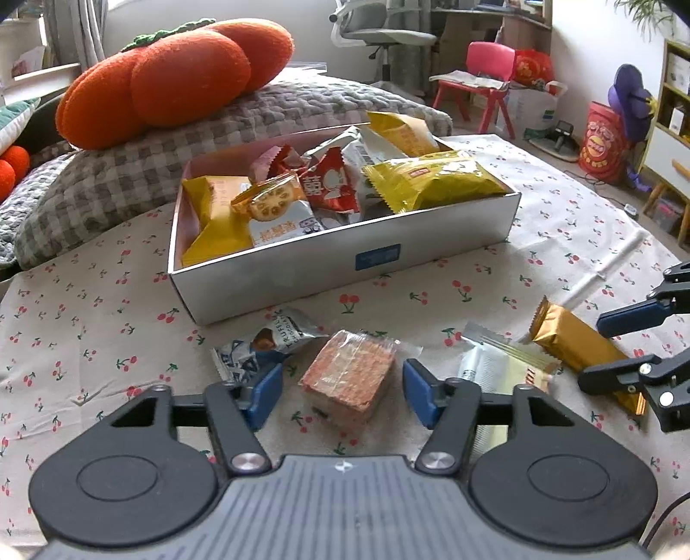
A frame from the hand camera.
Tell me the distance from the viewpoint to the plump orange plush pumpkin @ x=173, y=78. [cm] Approx. 24.7 cm
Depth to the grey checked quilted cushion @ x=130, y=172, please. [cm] Approx. 28.6 cm
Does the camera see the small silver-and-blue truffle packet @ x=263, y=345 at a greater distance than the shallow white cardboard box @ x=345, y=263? No
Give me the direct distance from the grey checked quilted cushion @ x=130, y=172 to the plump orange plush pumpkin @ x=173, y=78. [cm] Approx. 11.7 cm
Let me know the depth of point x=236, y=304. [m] Approx. 0.192 m
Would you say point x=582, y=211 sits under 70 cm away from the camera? Yes
